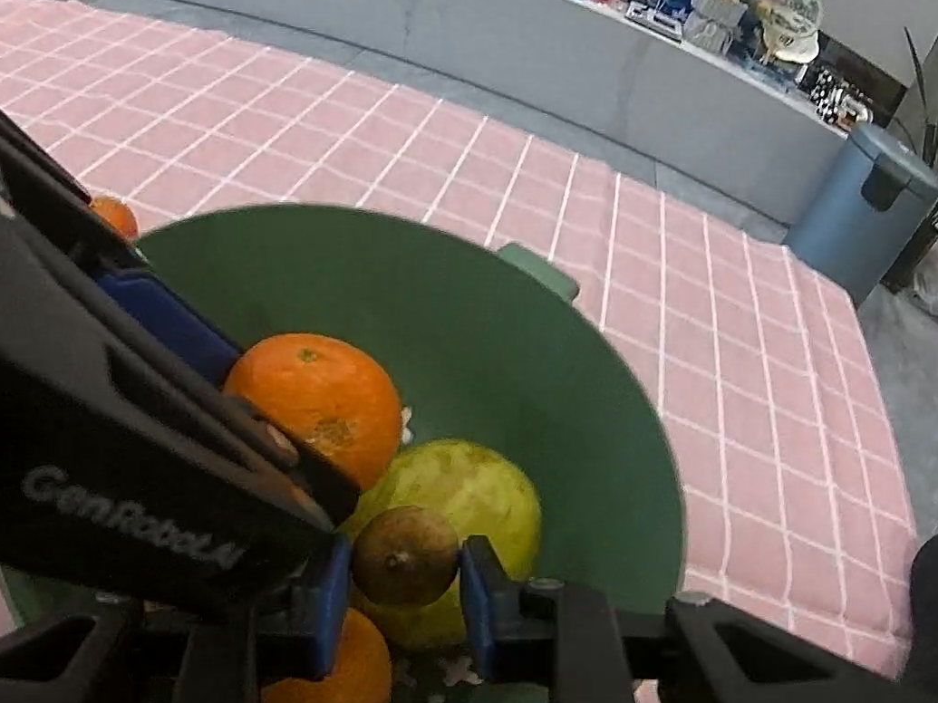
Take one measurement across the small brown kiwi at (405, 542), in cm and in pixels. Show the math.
Actual size ≈ 2.3 cm
Edges: (405, 505), (405, 609)
Size in the image = 609 - 505 = 104 px
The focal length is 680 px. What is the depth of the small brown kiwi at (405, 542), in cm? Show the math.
Distance from the camera = focal length * actual size / size in the image = 680 * 2.3 / 104 = 15.0 cm
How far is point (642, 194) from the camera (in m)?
0.491
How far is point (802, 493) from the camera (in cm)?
31.6
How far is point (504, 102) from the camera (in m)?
1.571
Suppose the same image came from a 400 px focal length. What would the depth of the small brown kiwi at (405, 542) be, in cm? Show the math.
Distance from the camera = focal length * actual size / size in the image = 400 * 2.3 / 104 = 8.8 cm
